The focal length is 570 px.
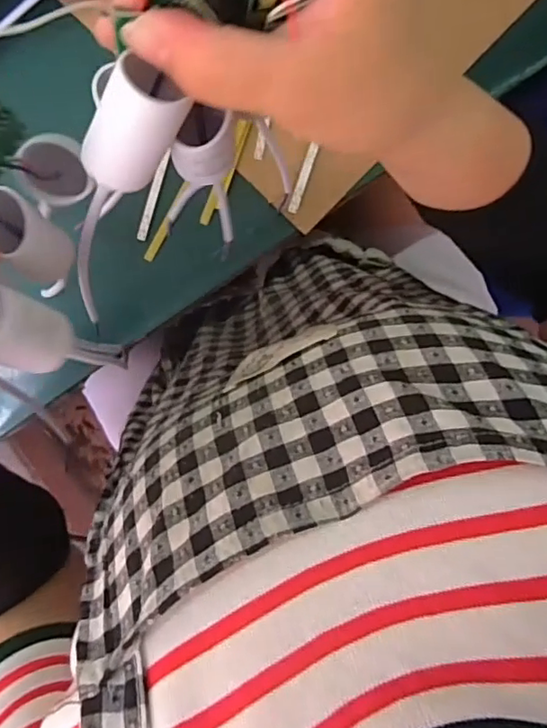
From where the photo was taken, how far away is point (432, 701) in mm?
182

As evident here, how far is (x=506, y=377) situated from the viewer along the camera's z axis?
9.16 inches

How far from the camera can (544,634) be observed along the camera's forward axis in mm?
187

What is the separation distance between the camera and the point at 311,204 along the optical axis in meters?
0.410

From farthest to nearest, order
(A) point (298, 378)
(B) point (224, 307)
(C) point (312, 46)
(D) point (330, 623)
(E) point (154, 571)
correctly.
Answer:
(B) point (224, 307)
(A) point (298, 378)
(E) point (154, 571)
(D) point (330, 623)
(C) point (312, 46)

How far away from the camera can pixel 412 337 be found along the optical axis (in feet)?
0.824

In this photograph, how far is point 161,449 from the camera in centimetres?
26.2

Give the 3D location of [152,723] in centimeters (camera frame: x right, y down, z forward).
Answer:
(-4.3, 12.2, 20.7)

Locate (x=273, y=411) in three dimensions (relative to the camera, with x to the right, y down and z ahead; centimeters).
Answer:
(-0.1, 1.9, 25.0)

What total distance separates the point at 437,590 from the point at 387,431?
0.177ft

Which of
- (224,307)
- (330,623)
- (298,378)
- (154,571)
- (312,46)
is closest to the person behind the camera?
(312,46)

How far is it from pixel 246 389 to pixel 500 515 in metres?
0.113

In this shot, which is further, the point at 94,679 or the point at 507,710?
the point at 94,679

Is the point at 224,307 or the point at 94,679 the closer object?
the point at 94,679

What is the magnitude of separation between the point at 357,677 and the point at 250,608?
1.62 inches

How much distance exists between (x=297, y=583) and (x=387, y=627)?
0.032 m

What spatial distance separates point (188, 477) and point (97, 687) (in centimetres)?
8.1

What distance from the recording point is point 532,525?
0.206 metres

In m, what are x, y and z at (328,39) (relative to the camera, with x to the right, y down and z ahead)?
(0.016, -0.094, 0.160)

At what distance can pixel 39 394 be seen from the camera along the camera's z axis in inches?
15.76

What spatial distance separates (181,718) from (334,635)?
59 mm

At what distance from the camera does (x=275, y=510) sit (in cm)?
22.3

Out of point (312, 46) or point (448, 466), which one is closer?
point (312, 46)
